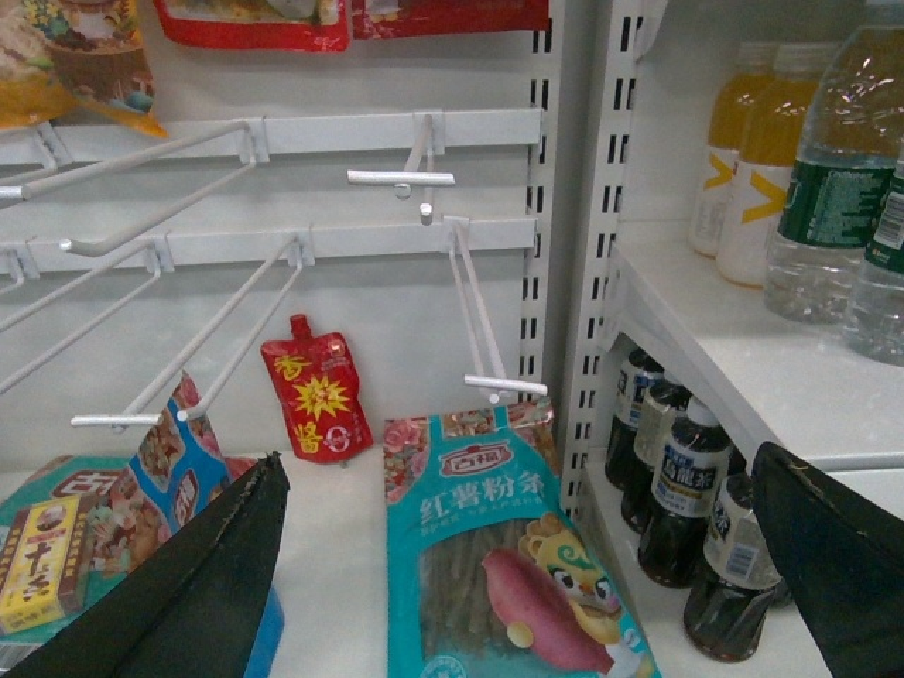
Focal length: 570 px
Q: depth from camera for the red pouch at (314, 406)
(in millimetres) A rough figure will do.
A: 627
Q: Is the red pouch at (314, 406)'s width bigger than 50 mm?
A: yes
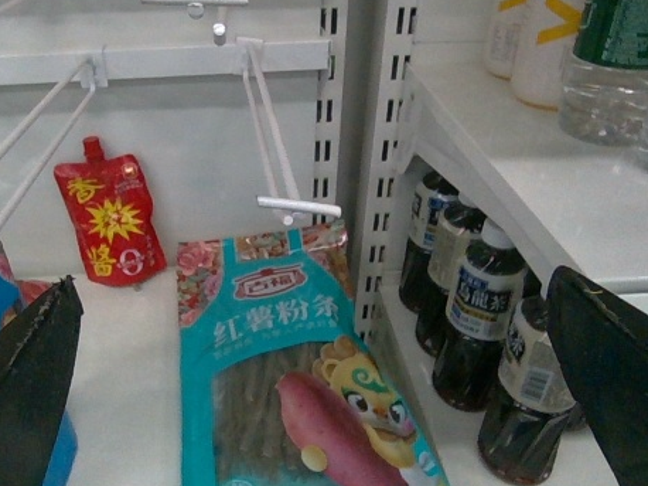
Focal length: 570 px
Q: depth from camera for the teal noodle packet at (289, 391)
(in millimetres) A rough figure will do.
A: 466
